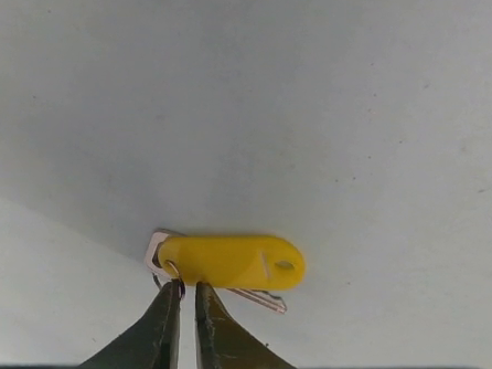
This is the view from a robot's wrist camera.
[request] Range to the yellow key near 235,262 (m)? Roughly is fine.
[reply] 0.14 m.
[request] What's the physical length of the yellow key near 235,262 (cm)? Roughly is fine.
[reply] About 5 cm, I think.
